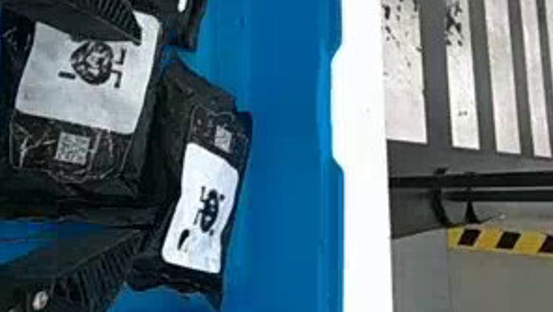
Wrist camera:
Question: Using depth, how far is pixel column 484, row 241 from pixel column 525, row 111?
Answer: 1.82 meters.

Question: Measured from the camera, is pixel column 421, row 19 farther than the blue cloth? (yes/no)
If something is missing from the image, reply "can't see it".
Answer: can't see it

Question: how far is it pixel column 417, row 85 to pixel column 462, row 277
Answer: 1.02 meters.

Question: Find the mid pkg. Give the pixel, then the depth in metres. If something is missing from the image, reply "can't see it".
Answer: column 88, row 83, 0.19 meters

